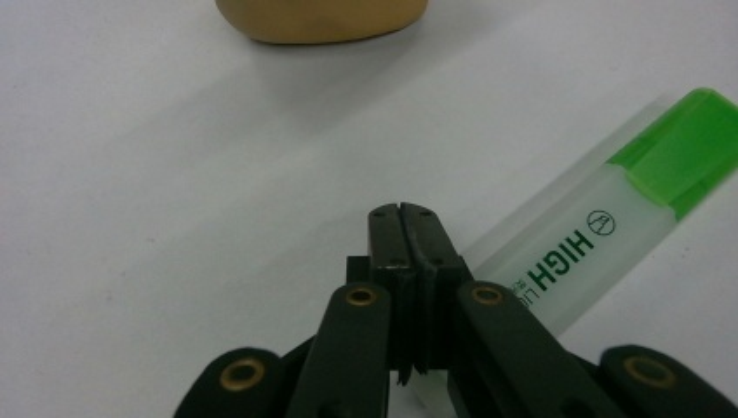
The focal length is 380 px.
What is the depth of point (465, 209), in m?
0.12
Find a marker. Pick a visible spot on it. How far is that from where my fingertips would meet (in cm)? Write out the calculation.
Where the fingertips would meet: pixel (401, 234), depth ≈ 11.4 cm
Marker: pixel (576, 248), depth ≈ 10.9 cm
Ahead = object depth − fingertip depth = 10.9 − 11.4 = -0.5 cm
Right of the fingertips ≈ 5.1 cm
Down from the fingertips ≈ 0.4 cm
Total distance = √(ahead² + right² + down²) = √((-0.5)² + 5.1² + 0.4²) = 5.1 cm
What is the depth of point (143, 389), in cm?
10.8
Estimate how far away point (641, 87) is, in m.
0.13
